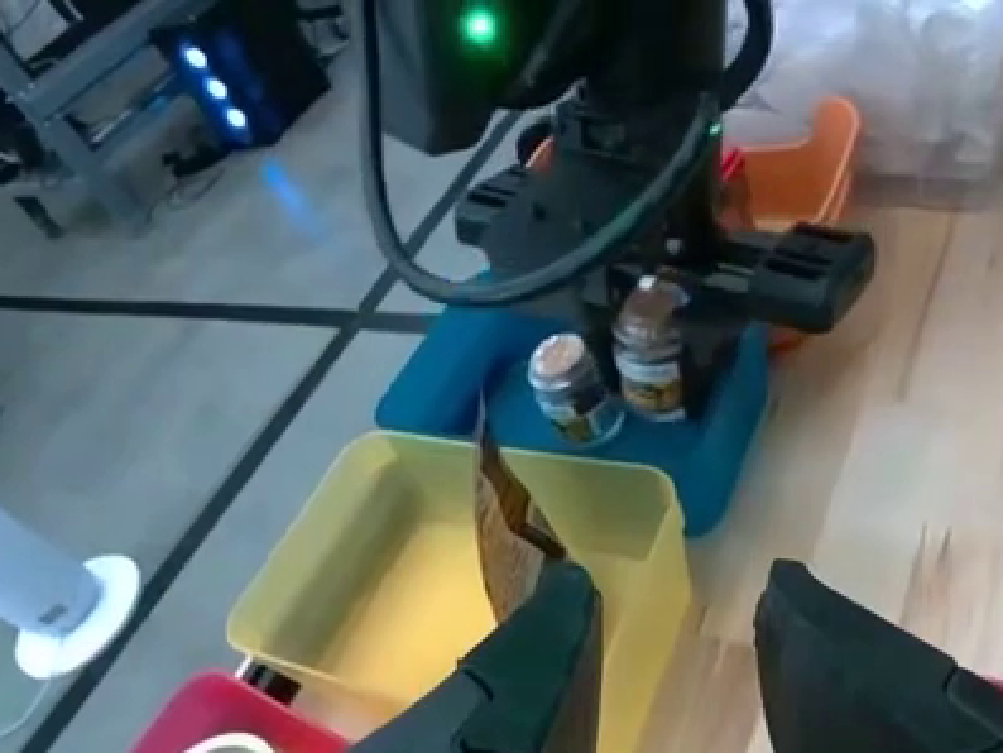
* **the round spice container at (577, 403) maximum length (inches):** 2.6
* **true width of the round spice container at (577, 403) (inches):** 1.4
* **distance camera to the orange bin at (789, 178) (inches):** 20.7
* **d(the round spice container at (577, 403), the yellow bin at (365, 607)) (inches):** 6.4
